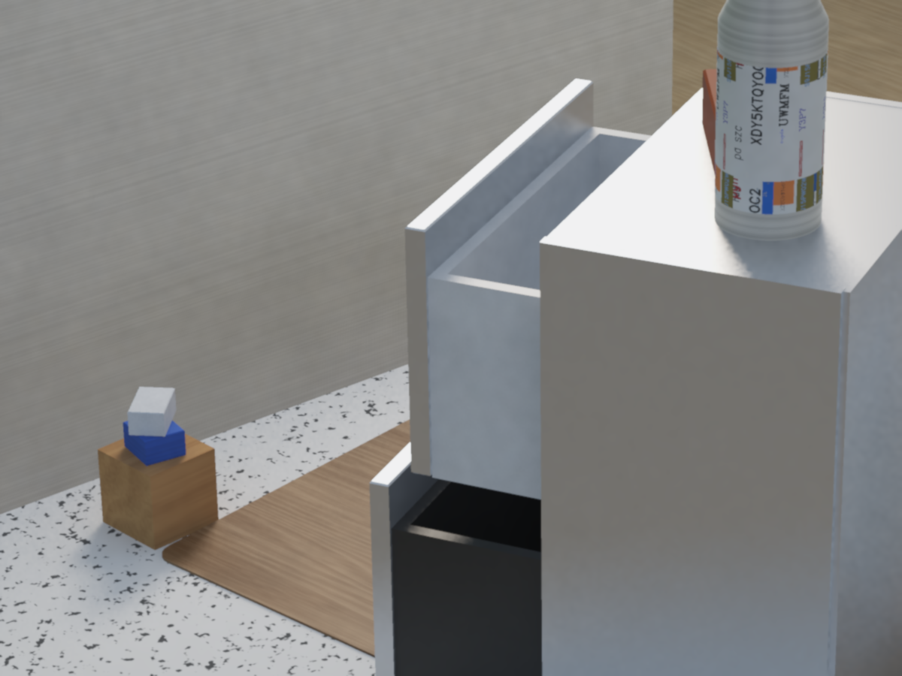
the point at (425, 656) depth estimate ... 1.86m
Euclidean distance the point at (64, 413) to the block seen at (156, 445) ... 0.31m
the block seen at (156, 445) distance from lens ... 2.07m
